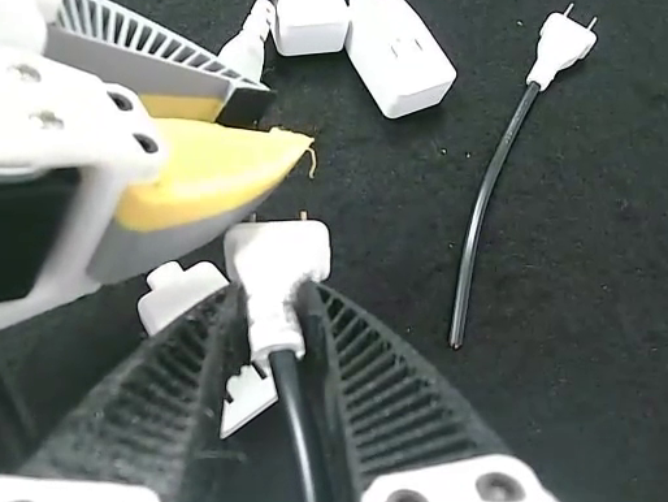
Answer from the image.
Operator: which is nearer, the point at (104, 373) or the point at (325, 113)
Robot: the point at (104, 373)
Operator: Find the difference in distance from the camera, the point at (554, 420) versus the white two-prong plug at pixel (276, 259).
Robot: 7.6cm
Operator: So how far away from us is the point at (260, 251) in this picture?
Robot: 13.3cm
